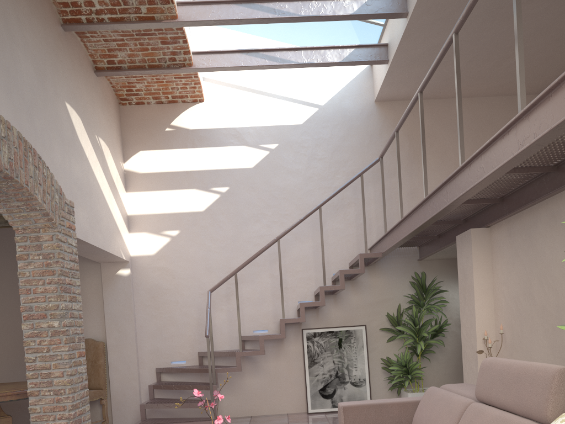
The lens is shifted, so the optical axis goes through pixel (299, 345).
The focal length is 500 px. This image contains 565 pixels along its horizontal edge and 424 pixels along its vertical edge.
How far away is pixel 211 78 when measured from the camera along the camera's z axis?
6855mm

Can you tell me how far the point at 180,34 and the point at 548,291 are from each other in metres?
4.68

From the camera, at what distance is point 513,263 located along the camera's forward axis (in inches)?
170

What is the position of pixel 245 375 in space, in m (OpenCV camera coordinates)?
(-0.75, 0.42, 7.00)

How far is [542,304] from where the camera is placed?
12.8 feet

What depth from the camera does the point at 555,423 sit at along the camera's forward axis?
6.66 feet

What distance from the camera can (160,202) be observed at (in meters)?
6.88

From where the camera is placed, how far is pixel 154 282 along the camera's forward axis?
691cm

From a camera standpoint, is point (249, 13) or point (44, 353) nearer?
point (44, 353)

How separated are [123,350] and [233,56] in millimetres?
3962

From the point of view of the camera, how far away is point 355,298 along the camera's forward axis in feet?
23.1

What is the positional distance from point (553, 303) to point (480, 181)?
1.21m

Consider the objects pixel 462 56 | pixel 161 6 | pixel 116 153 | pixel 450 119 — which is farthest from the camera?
pixel 450 119

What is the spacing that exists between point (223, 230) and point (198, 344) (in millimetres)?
1613

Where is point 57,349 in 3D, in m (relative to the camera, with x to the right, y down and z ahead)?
(-2.23, 0.03, 4.59)

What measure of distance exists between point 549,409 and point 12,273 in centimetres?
695

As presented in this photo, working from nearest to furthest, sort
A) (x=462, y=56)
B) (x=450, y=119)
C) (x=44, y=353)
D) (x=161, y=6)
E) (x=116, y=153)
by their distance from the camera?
(x=44, y=353) → (x=161, y=6) → (x=462, y=56) → (x=116, y=153) → (x=450, y=119)

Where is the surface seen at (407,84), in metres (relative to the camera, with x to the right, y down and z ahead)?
(1.41, -3.40, 6.51)

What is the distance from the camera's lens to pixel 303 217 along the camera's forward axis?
6.05 metres

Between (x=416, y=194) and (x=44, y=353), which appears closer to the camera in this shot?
(x=44, y=353)

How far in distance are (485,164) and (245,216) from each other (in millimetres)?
4307

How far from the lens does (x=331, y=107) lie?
6935 millimetres

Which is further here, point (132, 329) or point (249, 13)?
point (132, 329)
